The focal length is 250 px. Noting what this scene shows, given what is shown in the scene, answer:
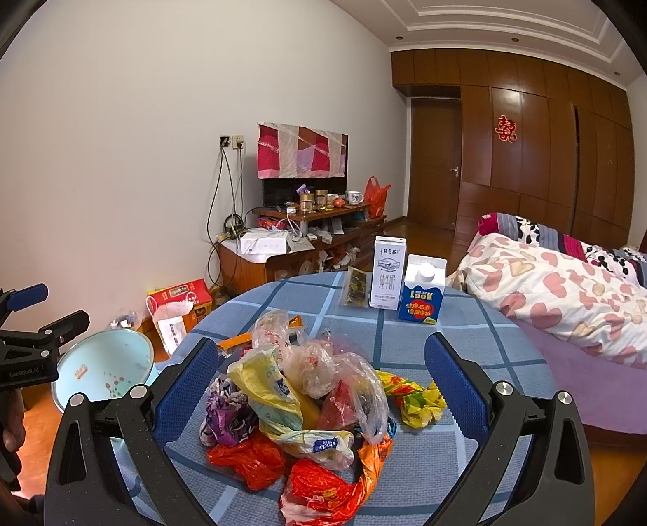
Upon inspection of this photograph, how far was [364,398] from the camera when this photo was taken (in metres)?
0.199

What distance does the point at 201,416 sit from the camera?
8.73 inches

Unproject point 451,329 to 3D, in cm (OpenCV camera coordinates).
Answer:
(22.3, 11.5, 39.2)

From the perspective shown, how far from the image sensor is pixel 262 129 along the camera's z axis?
1356mm

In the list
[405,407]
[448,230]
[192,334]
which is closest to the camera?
[405,407]

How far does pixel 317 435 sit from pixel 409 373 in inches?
7.29

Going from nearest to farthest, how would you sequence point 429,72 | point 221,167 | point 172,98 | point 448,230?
point 172,98, point 221,167, point 429,72, point 448,230

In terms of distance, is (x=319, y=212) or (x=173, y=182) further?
(x=319, y=212)

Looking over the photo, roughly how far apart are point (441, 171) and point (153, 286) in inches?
151.88

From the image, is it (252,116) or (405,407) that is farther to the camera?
(252,116)

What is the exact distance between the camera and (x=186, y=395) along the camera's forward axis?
0.075 meters

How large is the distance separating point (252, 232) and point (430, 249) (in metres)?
2.196

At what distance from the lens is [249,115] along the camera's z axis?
1.468 meters

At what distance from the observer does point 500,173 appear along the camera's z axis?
2.448 m

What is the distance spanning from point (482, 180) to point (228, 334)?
3344 millimetres

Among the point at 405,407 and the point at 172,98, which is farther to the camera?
the point at 172,98

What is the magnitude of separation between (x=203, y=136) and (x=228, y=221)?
1.922ft

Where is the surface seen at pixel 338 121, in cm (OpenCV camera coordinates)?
(14.8, -137.8, 221.0)

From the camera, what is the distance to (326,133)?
1822mm

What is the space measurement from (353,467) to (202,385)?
192mm

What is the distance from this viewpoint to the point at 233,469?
0.168 m

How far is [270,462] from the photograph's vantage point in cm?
15.9

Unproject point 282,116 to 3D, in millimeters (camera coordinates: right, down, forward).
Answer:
(-303, -1115, 1693)
